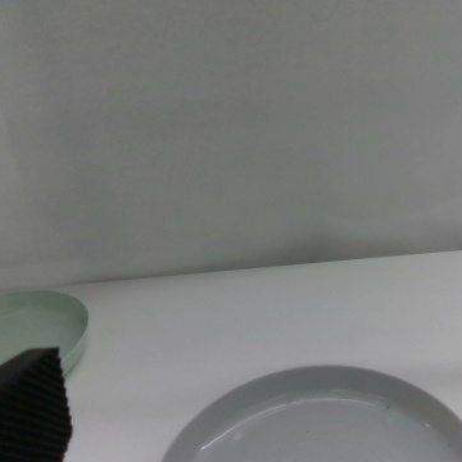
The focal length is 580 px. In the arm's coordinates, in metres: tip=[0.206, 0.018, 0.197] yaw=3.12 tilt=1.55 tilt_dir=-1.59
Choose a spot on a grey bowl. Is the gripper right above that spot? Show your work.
Grey bowl: pixel (324, 417)
Going straight down, the gripper lands: below the picture
Gap right in the picture ~ 0.002 m
Gap up in the picture ~ 0.213 m
Picture right, in the arm's axes = (cos(yaw), sin(yaw)) = (cos(3.12), sin(3.12)) = (-1.000, 0.022)
Picture up, in the arm's axes = (-sin(yaw), cos(yaw)) = (-0.022, -1.000)
Move = gap right * picture right + gap up * picture up = 0.002 * (-1.000, 0.022) + 0.213 * (-0.022, -1.000) = (-0.007, -0.213) m
Target = tip + move = (0.206, 0.018) + (-0.007, -0.213) = (0.199, -0.195) m
Length of the move = sqrt((-0.007)**2 + (-0.213)**2) = 0.213 m
Lined up (within 0.02 m)? 0.213 >= 0.02, so no
